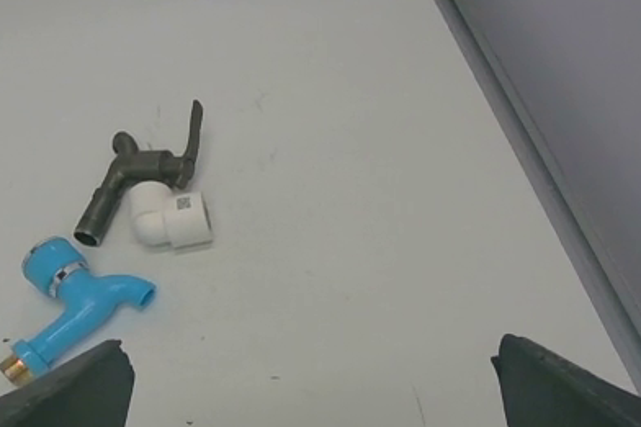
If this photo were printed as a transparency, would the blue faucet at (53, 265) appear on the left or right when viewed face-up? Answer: left
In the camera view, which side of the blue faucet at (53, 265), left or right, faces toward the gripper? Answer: right
